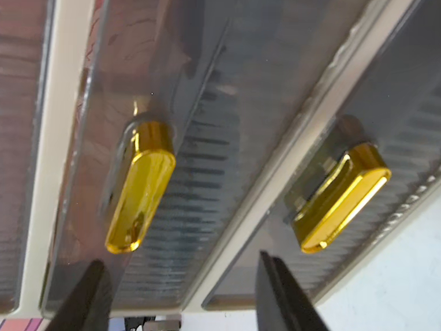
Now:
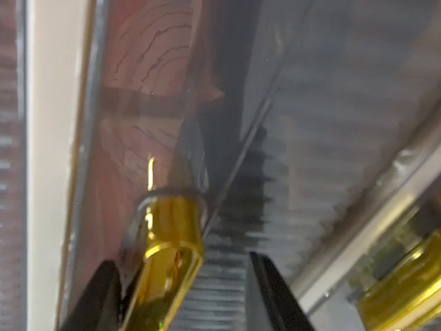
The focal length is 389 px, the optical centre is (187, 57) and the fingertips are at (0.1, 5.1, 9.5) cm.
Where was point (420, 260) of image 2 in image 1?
[335, 179]
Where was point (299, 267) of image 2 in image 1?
[248, 188]
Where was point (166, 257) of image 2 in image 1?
[147, 166]
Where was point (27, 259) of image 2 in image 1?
[35, 178]
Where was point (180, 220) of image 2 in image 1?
[158, 138]
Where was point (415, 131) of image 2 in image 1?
[323, 69]
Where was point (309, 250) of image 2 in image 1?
[255, 172]
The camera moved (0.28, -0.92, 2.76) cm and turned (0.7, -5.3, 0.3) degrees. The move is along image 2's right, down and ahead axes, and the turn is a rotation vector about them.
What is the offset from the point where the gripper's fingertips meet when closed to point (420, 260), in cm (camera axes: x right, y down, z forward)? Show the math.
Match in image 1: (335, 179)
Lens distortion: small
Corrected for the turn = (335, 179) rotated by (-0.7, 5.3, -0.3) degrees = (379, 188)
Parallax in y = 188 − 260 = -72 px
Pixels from centre = 188 − 57 = 131 px
Depth = (focal length × move down − pixels from centre × move ahead) / parallax = (389 × (-0.92) − 131 × 2.76) / (-72) = (-357.88 − 361.56) / (-72) = -719.44 / (-72) = 10.0 cm
Right of the camera ≈ 6.0 cm
Down from the camera ≈ 4.9 cm
Offset = (right, down, depth) − fingertips = (6.0, 4.9, 10.0) − (0.1, 5.1, 9.5) = (5.9, -0.2, 0.5) cm
Between the fingers? no
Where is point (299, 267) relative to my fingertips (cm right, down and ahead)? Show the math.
Match in image 1: (248, 188)
Lens distortion: small
Corrected for the turn = (248, 188) rotated by (-0.7, 5.3, -0.3) degrees = (287, 195)
Parallax in y = 195 − 267 = -72 px
Pixels from centre = 195 − 57 = 138 px
Depth = (focal length × move down − pixels from centre × move ahead) / parallax = (389 × (-0.92) − 138 × 2.76) / (-72) = (-357.88 − 380.88) / (-72) = -738.76 / (-72) = 10.3 cm
Right of the camera ≈ 3.0 cm
Down from the camera ≈ 5.2 cm
Offset = (right, down, depth) − fingertips = (3.0, 5.2, 10.3) − (0.1, 5.1, 9.5) = (2.9, 0.1, 0.8) cm
Between the fingers? maybe
